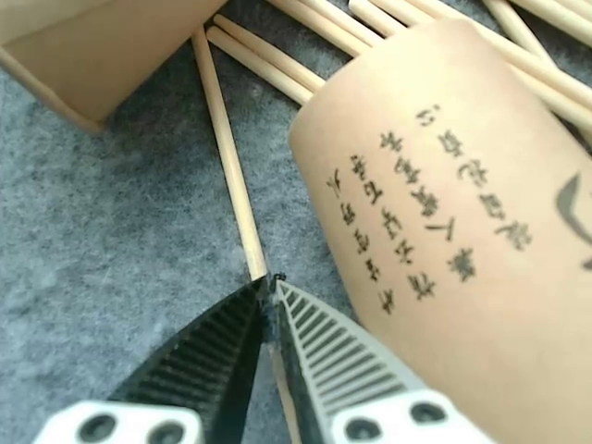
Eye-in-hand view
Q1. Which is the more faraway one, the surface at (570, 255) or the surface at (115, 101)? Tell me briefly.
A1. the surface at (115, 101)

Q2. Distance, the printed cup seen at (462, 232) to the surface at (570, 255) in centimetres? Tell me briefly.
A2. approx 1.7 centimeters

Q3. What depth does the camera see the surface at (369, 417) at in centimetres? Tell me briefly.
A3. Looks like 7.1 centimeters.

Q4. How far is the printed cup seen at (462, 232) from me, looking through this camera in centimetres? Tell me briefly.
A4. It's 7.5 centimeters away.

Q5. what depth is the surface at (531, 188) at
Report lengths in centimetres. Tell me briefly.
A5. 7.3 centimeters, roughly.

